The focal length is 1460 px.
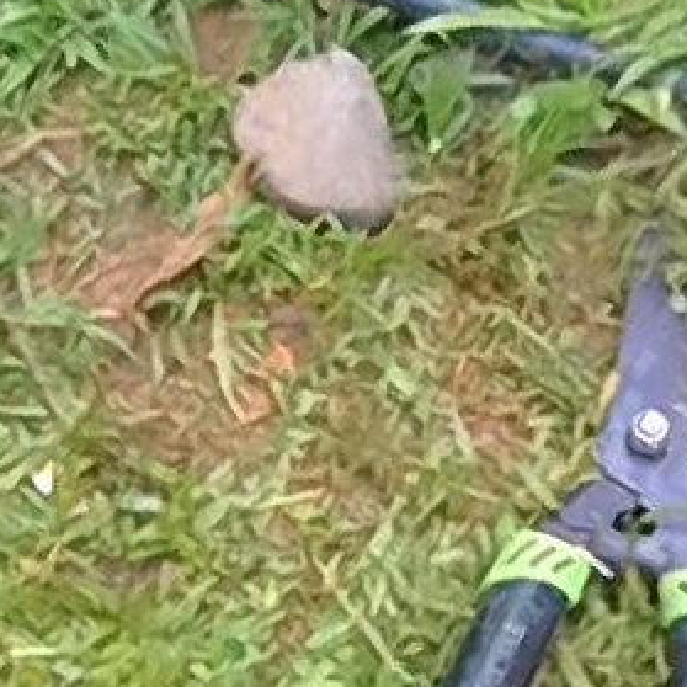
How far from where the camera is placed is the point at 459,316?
0.691 metres

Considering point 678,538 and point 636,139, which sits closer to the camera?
point 678,538

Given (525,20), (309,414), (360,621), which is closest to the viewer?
(360,621)

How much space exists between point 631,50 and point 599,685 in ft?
1.039

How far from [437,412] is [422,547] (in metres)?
0.070

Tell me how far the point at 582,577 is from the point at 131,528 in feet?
0.631

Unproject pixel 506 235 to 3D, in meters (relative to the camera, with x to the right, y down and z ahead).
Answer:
(0.078, -0.052, 0.707)

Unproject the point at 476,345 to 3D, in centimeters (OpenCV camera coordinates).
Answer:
(6.2, 0.1, 68.1)

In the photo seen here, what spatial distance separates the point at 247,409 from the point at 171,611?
11.0 cm

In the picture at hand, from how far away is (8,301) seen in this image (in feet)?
2.254

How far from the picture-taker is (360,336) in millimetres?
681

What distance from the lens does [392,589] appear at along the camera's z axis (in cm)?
60.7

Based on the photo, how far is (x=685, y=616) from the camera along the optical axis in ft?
1.863

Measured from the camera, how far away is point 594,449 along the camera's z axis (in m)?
0.631

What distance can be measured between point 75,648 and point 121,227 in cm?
22.9

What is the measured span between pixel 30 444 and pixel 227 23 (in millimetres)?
272

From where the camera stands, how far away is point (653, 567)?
0.587 m

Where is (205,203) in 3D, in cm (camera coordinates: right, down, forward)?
(-6.8, -6.9, 72.5)

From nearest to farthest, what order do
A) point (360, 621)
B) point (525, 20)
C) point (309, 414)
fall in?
point (360, 621) → point (309, 414) → point (525, 20)

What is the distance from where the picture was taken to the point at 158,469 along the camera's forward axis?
645 millimetres

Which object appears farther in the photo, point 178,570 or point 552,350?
point 552,350

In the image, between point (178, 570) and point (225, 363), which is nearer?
point (178, 570)

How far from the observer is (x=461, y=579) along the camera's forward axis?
1.999 feet
